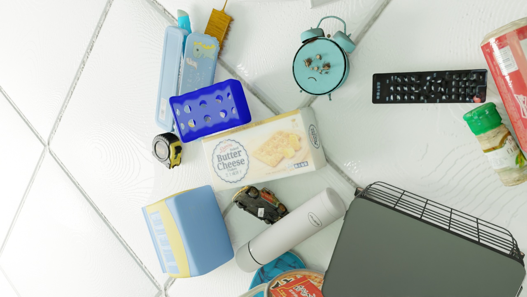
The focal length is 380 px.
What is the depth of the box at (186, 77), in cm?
73.1
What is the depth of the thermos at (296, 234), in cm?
65.9
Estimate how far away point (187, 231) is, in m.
0.714
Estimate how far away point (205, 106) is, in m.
0.629
